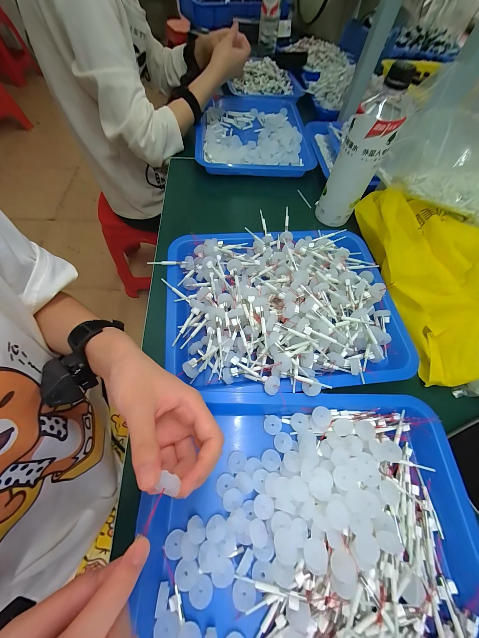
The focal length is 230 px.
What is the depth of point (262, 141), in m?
0.541
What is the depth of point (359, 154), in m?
0.344
